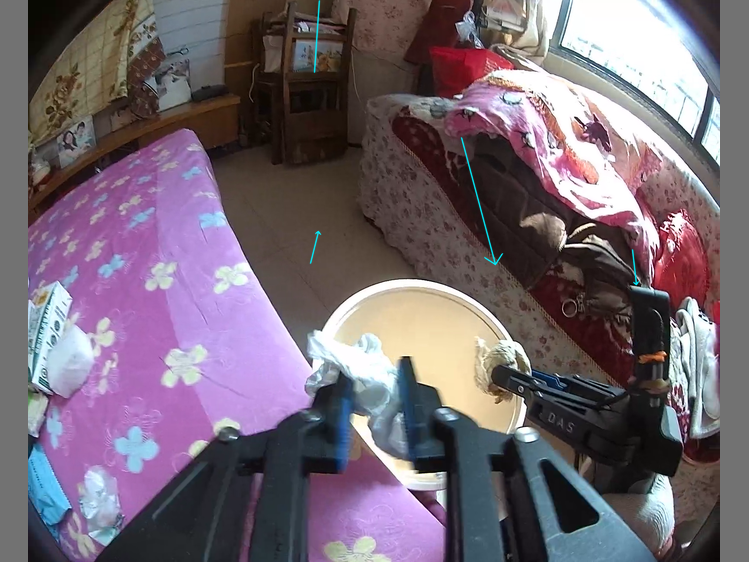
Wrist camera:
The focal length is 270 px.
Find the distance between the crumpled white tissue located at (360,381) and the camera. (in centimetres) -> 10.1
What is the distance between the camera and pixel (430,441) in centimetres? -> 7.0
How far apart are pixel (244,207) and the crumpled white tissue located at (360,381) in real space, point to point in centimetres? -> 109.3
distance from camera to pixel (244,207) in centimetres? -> 96.7
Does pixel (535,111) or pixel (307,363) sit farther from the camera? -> pixel (535,111)
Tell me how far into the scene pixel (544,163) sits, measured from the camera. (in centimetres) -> 41.2
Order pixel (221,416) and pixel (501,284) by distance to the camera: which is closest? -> pixel (221,416)
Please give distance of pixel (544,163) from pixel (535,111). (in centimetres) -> 12.4
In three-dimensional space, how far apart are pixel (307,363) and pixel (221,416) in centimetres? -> 7.5
